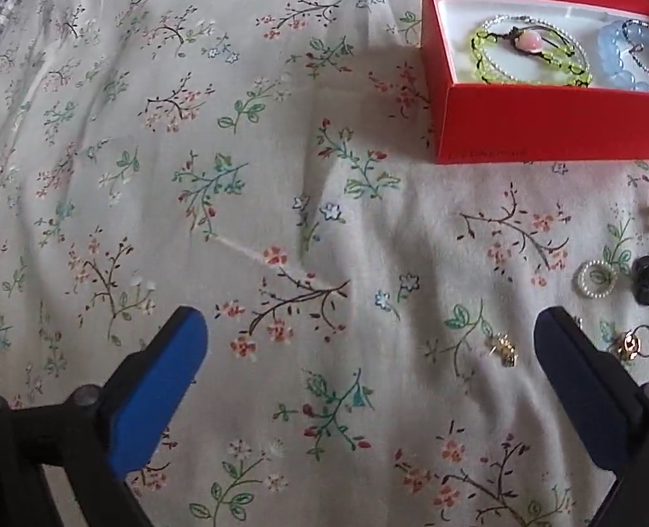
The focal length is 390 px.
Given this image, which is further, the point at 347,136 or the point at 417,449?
the point at 347,136

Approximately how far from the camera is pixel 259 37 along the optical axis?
232 millimetres

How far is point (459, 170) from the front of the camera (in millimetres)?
184

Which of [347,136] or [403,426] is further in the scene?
[347,136]

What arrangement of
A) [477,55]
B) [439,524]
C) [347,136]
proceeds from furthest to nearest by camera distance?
[347,136] → [477,55] → [439,524]

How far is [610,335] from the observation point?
14.4 centimetres

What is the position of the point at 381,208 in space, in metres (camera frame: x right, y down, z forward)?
(0.027, -0.026, 0.180)

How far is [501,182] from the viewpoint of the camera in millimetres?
177

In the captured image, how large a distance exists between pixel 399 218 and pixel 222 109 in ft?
0.404

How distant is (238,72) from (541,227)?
202 millimetres

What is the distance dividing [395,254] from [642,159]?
0.159 metres

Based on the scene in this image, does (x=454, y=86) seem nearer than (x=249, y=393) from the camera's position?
Yes

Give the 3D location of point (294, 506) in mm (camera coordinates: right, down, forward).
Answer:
(-15, 105, 144)

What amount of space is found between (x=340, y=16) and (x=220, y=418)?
0.251m

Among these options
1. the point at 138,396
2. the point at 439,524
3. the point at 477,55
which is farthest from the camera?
the point at 477,55

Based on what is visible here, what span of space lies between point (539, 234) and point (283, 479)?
0.159 metres

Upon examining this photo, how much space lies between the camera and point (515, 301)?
0.158 metres

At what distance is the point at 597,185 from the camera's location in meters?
0.164

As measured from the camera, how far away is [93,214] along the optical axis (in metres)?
0.215

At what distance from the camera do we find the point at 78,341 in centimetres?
18.3

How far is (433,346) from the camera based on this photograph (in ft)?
0.522

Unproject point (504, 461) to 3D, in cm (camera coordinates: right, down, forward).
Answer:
(7.1, 8.7, 13.7)

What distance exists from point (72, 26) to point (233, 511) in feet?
1.601
